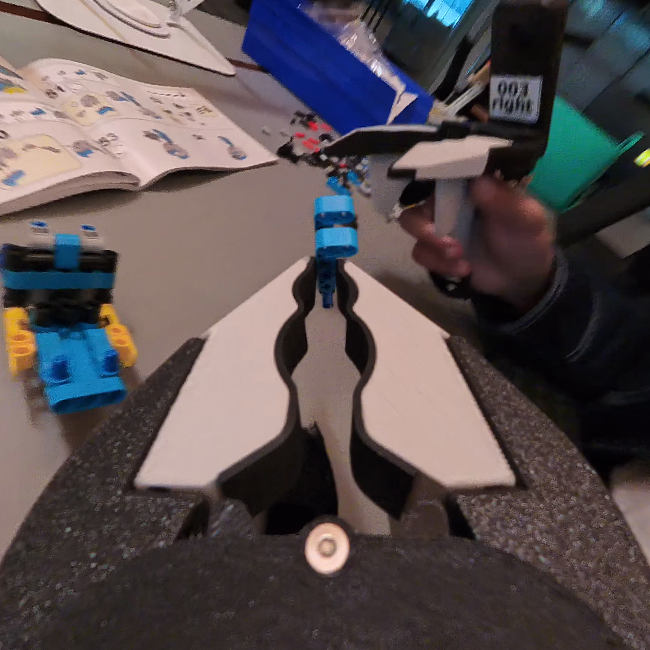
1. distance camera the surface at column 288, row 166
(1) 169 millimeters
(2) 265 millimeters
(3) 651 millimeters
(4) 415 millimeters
4
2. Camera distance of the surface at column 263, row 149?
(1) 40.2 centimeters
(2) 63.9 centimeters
1
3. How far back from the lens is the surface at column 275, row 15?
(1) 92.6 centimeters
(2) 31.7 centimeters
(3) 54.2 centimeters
3
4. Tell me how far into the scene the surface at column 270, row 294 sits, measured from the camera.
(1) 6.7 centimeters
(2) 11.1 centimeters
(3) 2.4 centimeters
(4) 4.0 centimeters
2
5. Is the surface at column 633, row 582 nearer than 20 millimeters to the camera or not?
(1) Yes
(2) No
2
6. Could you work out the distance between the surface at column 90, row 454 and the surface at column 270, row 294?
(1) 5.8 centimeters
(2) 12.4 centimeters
1
